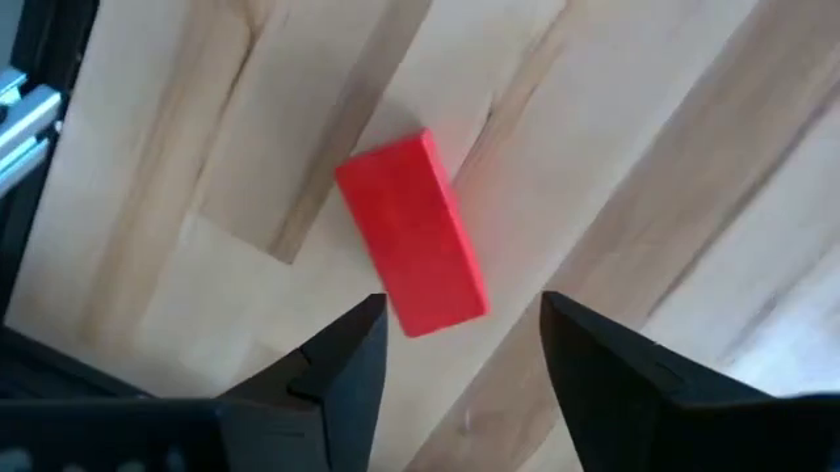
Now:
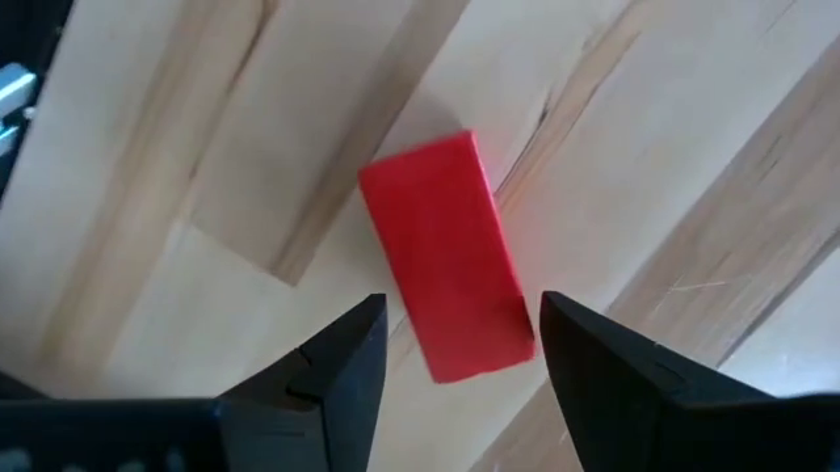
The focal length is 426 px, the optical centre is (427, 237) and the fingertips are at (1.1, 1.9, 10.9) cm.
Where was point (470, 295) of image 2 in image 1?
[432, 266]
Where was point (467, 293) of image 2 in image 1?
[430, 264]
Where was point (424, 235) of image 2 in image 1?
[392, 219]
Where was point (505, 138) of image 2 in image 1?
[460, 132]
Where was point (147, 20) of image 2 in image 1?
[154, 44]
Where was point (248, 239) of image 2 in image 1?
[249, 225]
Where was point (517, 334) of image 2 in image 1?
[472, 295]
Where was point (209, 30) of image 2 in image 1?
[207, 52]
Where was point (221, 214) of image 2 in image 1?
[226, 205]
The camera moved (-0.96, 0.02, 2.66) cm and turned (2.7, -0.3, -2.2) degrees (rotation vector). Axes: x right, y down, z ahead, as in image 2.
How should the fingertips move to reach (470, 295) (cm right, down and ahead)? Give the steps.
In image 1: (432, 266)
Lens distortion: small
Without the rotation = (432, 266) rotated by (-2.7, 0.3, 2.2) degrees = (433, 286)
Parallax in x = 433 - 470 = -37 px
Pixels from centre = 433 - 427 = 6 px
Depth = (focal length * move right - pixels from centre * move ahead) / parallax = (426 * (-0.96) - 6 * 2.66) / (-37) = (-408.96 - 15.96) / (-37) = -424.92 / (-37) = 11.5 cm
Right of the camera = (x - centre x) * depth / focal length = (470 - 427) * 11.5 / 426 = 1.2 cm
Down from the camera = (y - centre y) * depth / focal length = (295 - 237) * 11.5 / 426 = 1.6 cm
Offset = (right, down, depth) - fingertips = (1.2, 1.6, 11.5) - (1.1, 1.9, 10.9) = (0.1, -0.3, 0.6) cm
Would closing now pinch that exact spot? maybe
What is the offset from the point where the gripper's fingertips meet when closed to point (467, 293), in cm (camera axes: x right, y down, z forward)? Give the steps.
In image 1: (430, 264)
Lens distortion: small
Without the rotation = (430, 264) rotated by (-2.7, 0.3, 2.2) degrees = (431, 284)
Parallax in x = 431 - 467 = -36 px
Pixels from centre = 431 - 427 = 4 px
Depth = (focal length * move right - pixels from centre * move ahead) / parallax = (426 * (-0.96) - 4 * 2.66) / (-36) = (-408.96 - 10.64) / (-36) = -419.6 / (-36) = 11.7 cm
Right of the camera = (x - centre x) * depth / focal length = (467 - 427) * 11.7 / 426 = 1.1 cm
Down from the camera = (y - centre y) * depth / focal length = (293 - 237) * 11.7 / 426 = 1.5 cm
Offset = (right, down, depth) - fingertips = (1.1, 1.5, 11.7) - (1.1, 1.9, 10.9) = (0.0, -0.4, 0.8) cm
Would closing now pinch that exact spot? maybe
